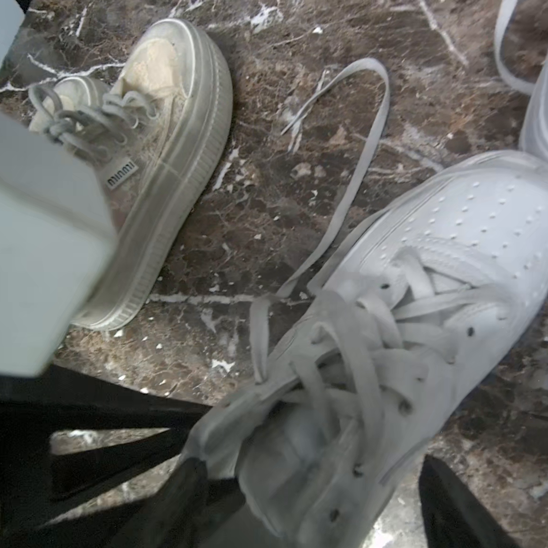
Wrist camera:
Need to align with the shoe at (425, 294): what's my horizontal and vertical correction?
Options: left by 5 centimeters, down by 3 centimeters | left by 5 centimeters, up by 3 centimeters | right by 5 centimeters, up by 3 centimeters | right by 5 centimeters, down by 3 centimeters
right by 5 centimeters, up by 3 centimeters
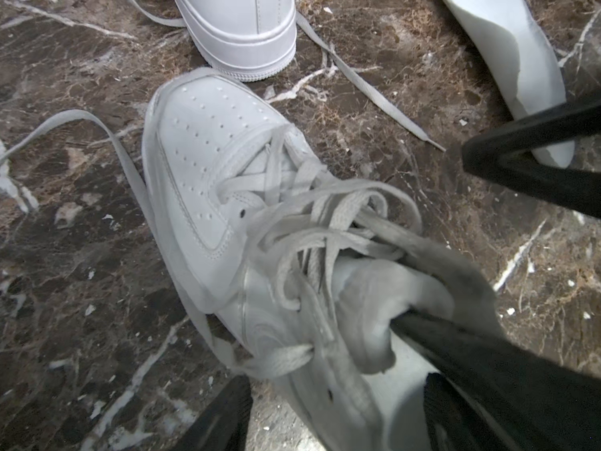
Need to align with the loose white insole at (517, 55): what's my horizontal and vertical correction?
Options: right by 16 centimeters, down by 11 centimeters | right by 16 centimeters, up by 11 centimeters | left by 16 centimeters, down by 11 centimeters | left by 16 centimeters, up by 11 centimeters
right by 16 centimeters, up by 11 centimeters
